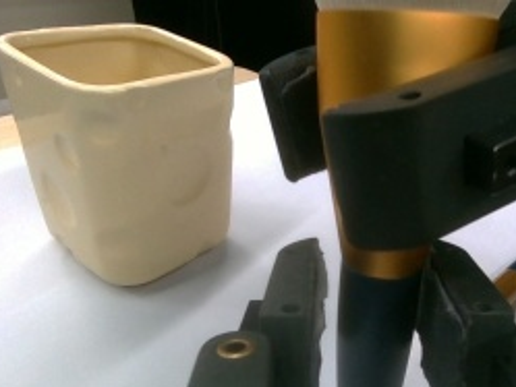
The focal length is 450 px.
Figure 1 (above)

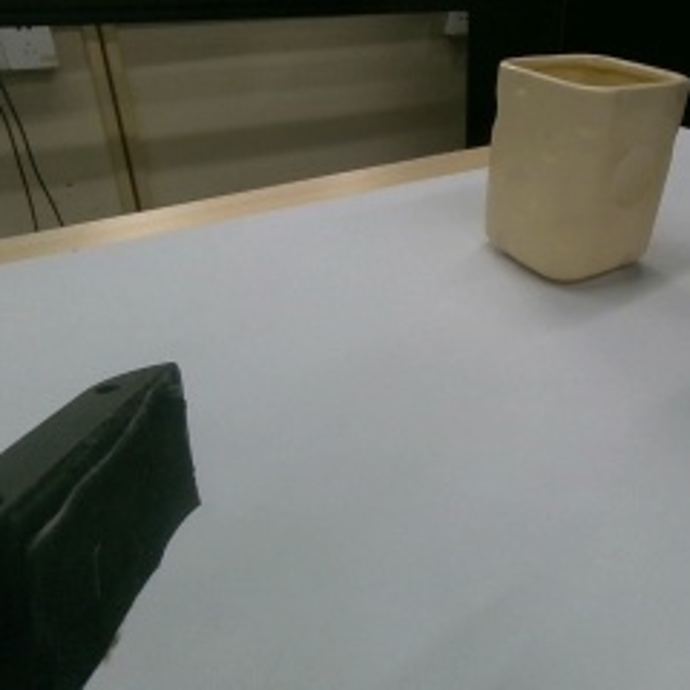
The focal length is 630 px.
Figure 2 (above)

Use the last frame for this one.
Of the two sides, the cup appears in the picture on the right.
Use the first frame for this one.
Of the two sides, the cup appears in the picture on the left.
